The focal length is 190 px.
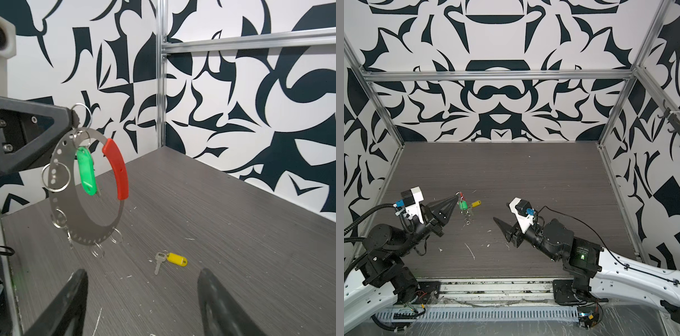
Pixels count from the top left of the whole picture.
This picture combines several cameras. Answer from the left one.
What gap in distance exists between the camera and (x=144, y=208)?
1.889 feet

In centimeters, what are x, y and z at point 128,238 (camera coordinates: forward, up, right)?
(48.0, -17.3, -10.6)

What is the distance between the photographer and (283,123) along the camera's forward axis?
61.3 centimetres

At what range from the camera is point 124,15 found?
0.661 m

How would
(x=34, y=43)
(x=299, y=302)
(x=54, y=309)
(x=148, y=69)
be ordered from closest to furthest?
1. (x=54, y=309)
2. (x=299, y=302)
3. (x=34, y=43)
4. (x=148, y=69)

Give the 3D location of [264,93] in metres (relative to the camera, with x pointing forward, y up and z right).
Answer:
(0.621, 0.211, 0.287)

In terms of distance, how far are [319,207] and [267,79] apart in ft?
1.252

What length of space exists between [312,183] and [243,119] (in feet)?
0.884

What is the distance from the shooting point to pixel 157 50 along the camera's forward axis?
2.626ft

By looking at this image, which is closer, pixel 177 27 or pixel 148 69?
pixel 177 27

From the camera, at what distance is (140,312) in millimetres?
347

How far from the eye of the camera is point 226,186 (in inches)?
27.22

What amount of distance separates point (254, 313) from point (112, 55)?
2.614ft

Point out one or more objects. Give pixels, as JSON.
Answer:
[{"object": "keyring", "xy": [118, 172]}]

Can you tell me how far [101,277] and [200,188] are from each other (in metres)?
0.413

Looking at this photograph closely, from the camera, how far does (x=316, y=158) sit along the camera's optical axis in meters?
0.585

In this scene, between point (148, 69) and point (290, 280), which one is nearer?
point (290, 280)

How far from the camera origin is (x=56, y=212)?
140mm
